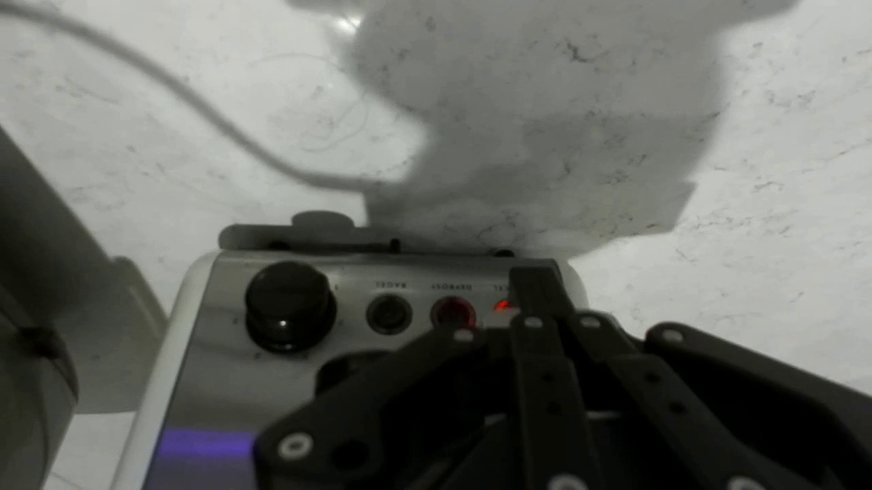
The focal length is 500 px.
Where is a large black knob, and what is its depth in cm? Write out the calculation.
Location: (289, 298)
Edges: (289, 261), (292, 351)
Size in pixels = √((292 − 289)² + (351 − 261)²) = 90 px
Real size ≈ 3.2 cm
Distance from the camera = focal length × real size ÷ size in pixels = 500 × 3.2 ÷ 90 = 17.8 cm
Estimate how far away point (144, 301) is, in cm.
24.1
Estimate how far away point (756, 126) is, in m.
0.18
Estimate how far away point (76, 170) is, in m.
0.17
